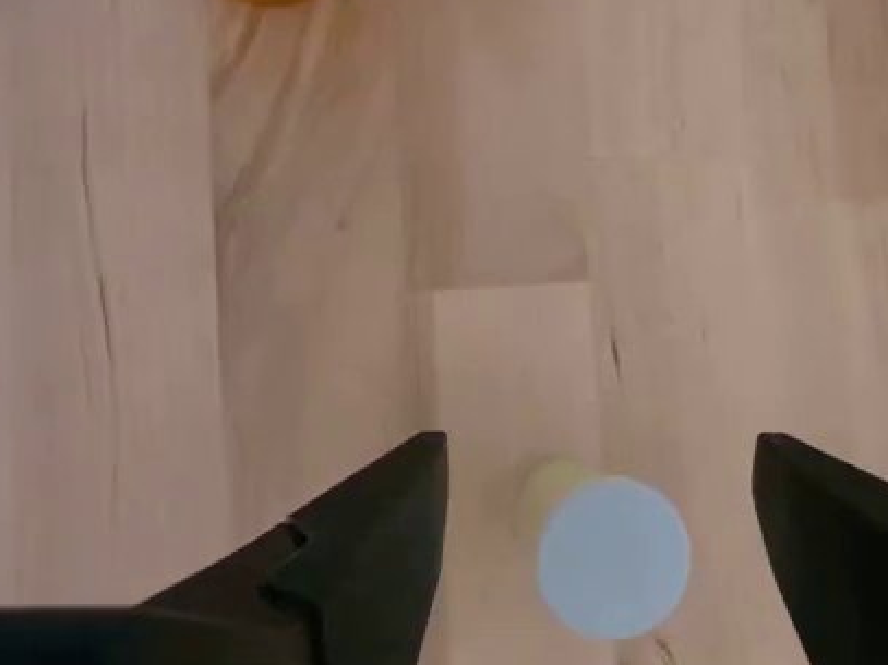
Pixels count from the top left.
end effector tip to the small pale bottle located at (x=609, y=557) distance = 1.9 cm
